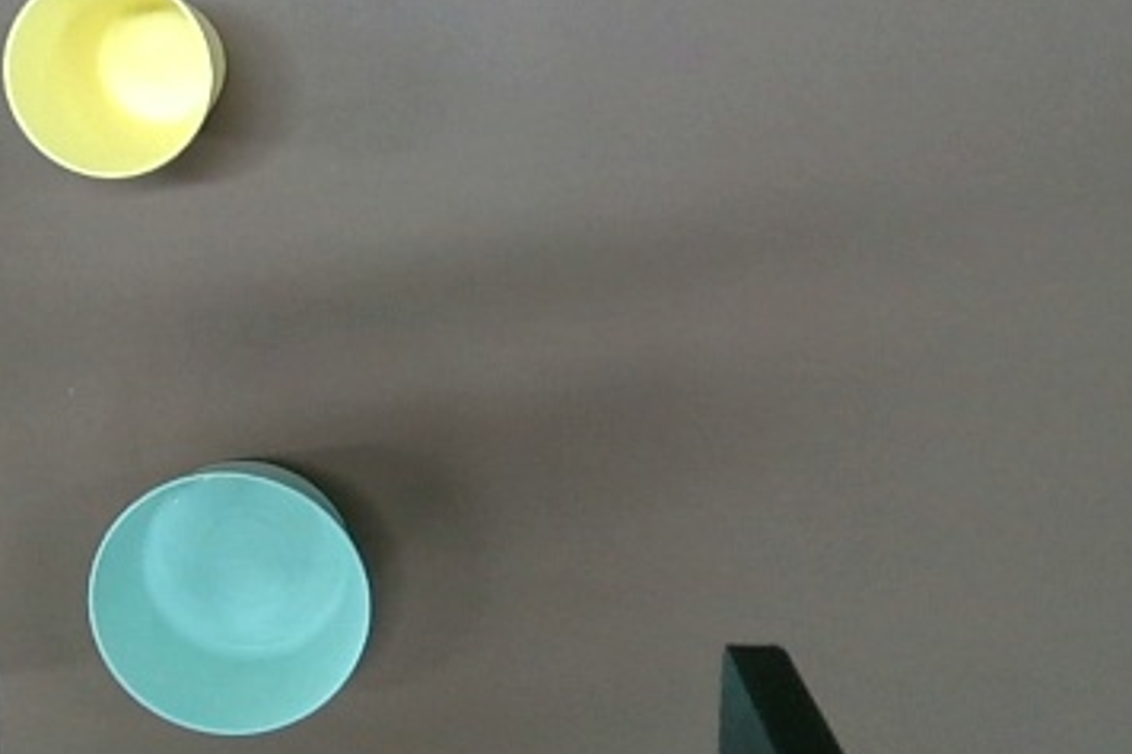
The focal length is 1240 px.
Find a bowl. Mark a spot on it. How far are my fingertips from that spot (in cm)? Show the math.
Where the fingertips would meet: pixel (365, 664), depth ≈ 16.4 cm
Bowl: pixel (233, 606), depth ≈ 55.4 cm
Forward = object depth − fingertip depth = 55.4 − 16.4 = 39.0 cm
Right of the fingertips ≈ -8.4 cm
Down from the fingertips ≈ 12.1 cm
Straight-line distance = √(forward² + right² + down²) = √(39.0² + (-8.4)² + 12.1²) = 41.7 cm
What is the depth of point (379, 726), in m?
0.582
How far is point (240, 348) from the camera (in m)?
0.555
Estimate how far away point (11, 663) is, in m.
0.575
